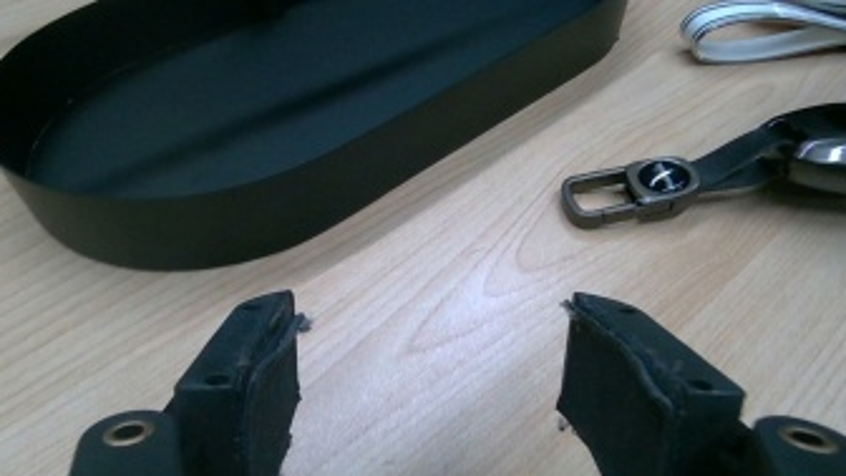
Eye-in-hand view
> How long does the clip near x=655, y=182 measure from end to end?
0.042 meters.
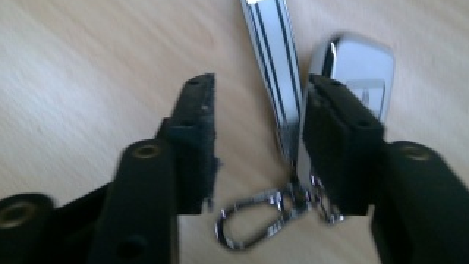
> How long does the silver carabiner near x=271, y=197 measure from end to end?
0.046 meters.
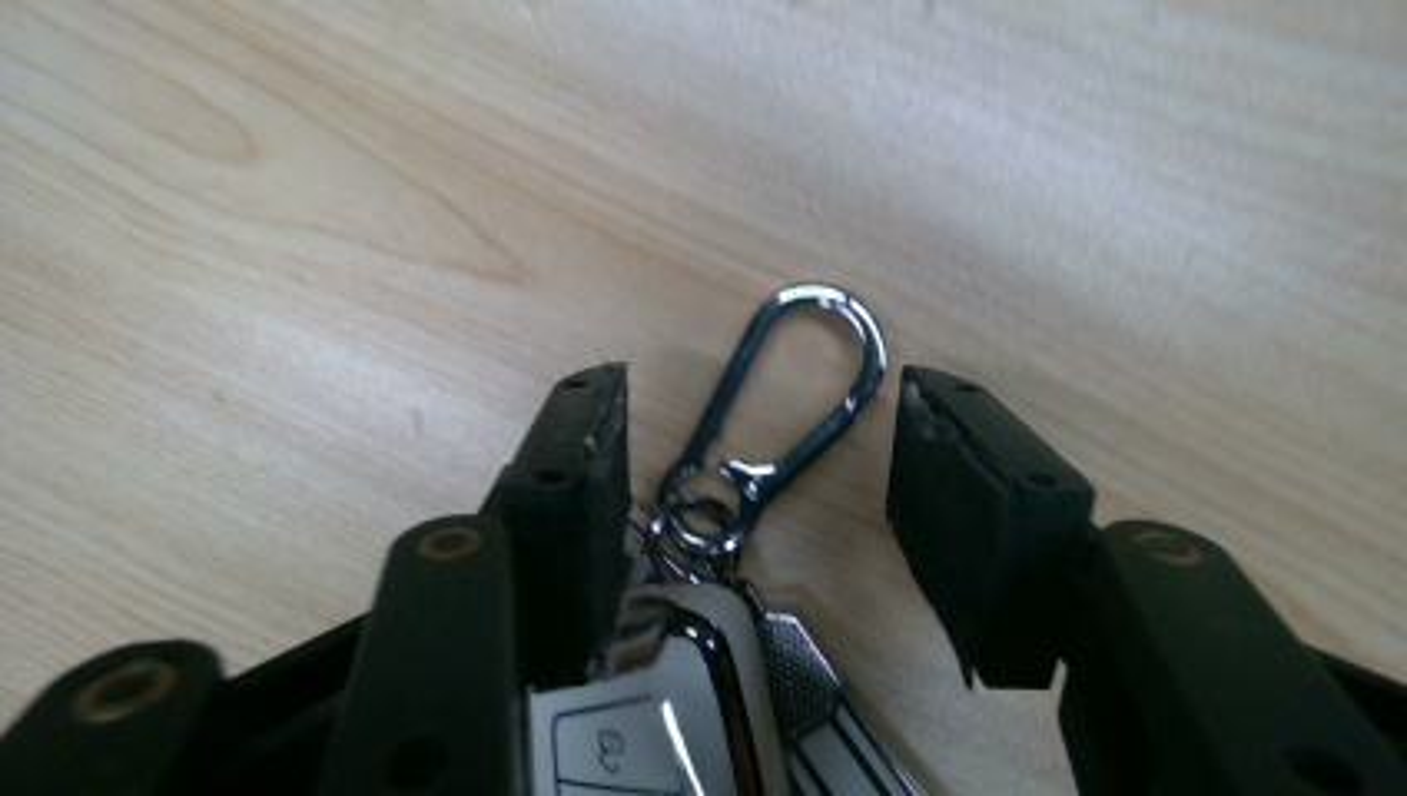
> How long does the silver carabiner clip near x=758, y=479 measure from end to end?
0.047 meters.
